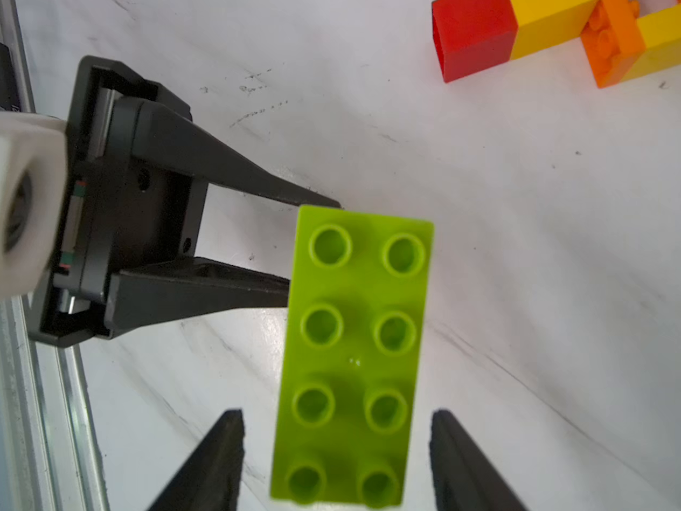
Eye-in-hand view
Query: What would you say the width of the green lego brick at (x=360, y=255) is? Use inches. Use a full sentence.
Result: The green lego brick at (x=360, y=255) has a width of 1.1 in.
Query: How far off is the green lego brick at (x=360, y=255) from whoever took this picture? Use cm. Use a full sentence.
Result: The green lego brick at (x=360, y=255) lies at roughly 7.6 cm from the camera.
